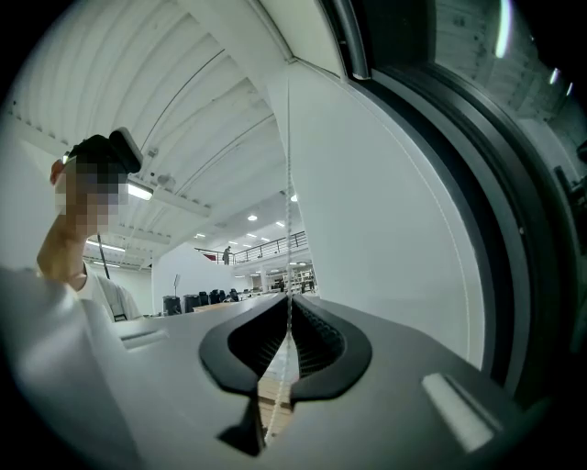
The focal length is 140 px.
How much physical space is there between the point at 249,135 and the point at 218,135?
1.000ft

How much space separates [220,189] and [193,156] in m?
0.659

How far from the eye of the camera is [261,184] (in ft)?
5.903

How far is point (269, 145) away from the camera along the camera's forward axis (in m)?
1.374

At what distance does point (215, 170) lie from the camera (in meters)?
1.499

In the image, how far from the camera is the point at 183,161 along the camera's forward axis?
4.036 ft

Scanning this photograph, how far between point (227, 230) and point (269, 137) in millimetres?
3611

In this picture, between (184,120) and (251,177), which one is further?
(251,177)

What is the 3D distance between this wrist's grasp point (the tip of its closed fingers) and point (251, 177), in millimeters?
1924

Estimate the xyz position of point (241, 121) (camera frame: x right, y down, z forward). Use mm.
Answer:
(-488, -1015, 1052)

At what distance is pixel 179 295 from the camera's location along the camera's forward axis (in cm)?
330.1

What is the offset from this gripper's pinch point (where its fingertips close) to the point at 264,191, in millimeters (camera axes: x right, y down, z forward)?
(-384, -571, 1683)

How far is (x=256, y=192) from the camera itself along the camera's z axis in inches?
71.97

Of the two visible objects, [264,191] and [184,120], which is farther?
[264,191]

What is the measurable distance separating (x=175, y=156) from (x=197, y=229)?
4.766 ft

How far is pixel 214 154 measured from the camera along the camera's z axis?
1.300 m

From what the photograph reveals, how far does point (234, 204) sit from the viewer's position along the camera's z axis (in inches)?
76.58

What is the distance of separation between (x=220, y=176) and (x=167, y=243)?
253.2 cm

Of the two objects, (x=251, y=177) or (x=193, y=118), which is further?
(x=251, y=177)

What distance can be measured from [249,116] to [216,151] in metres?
0.531

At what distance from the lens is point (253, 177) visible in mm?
1781

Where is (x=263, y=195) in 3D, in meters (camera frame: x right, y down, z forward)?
(-0.403, -0.469, 1.793)

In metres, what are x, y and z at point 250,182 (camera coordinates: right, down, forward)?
(-0.607, -0.677, 1.848)
